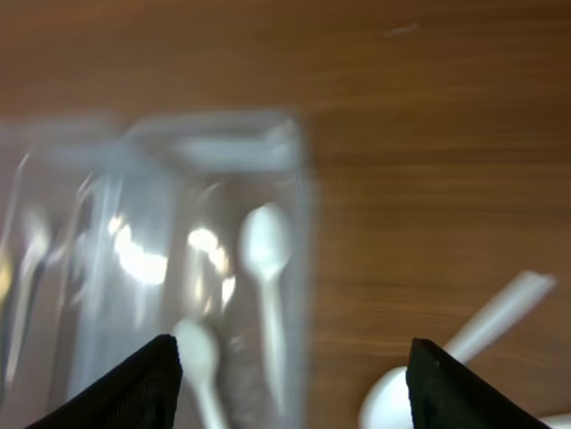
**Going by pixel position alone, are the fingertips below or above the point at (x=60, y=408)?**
Above.

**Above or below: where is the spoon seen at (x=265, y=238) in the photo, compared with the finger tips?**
Above.

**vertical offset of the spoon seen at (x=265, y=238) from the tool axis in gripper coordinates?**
Down by 8.5 cm.

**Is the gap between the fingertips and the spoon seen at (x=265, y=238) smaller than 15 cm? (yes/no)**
No.

